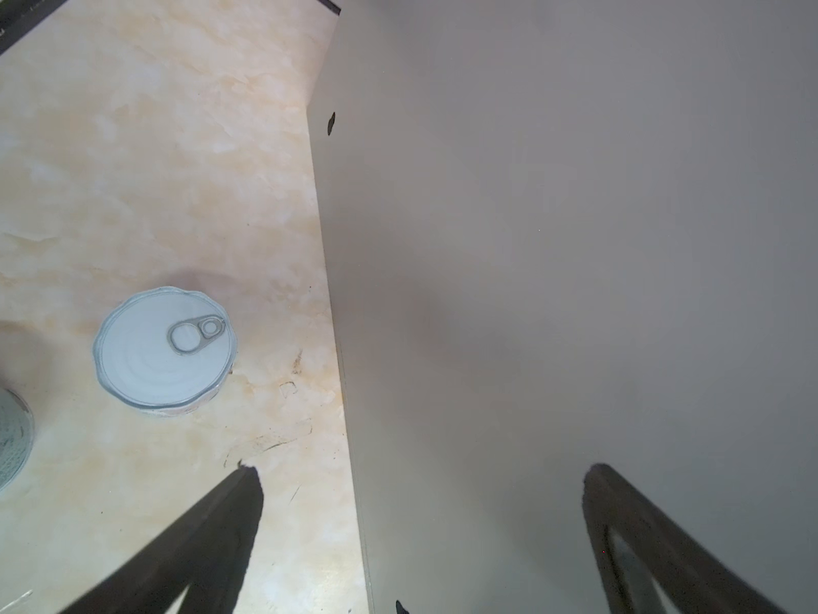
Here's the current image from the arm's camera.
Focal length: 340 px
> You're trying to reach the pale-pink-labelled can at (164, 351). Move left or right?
For the pale-pink-labelled can at (164, 351), it's left.
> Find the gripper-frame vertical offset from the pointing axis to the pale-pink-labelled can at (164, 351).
Shift 40 mm down.
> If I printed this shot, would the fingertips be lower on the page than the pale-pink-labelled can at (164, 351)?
Yes.
